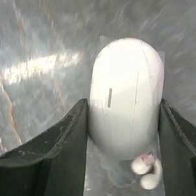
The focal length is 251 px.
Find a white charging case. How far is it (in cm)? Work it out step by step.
Pixel: (127, 84)
Endpoints: (118, 159), (132, 38)
Size in pixels = √((132 - 118)² + (159 - 38)²) = 122 px
Real size ≈ 6.5 cm
Depth = focal length · real size / size in pixels = 251 · 6.5 / 122 = 13.4 cm
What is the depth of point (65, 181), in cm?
8.6
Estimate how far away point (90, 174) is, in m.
0.209
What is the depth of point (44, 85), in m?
0.218
